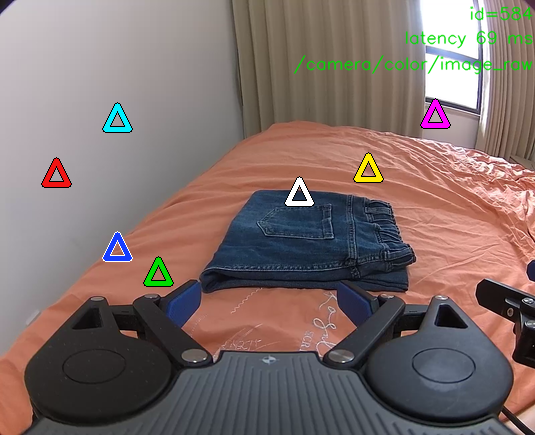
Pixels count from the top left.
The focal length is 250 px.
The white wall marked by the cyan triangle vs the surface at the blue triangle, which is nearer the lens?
the surface at the blue triangle
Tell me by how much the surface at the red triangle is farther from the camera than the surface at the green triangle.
19.2 centimeters
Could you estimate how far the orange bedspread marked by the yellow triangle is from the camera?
73.7 centimeters
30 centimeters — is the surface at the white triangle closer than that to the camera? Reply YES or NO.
NO
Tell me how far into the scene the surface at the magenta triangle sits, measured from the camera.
145.5 centimeters
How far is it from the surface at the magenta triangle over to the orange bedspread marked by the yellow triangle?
137.5 centimeters
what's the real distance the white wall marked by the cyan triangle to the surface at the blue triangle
66.0 centimeters
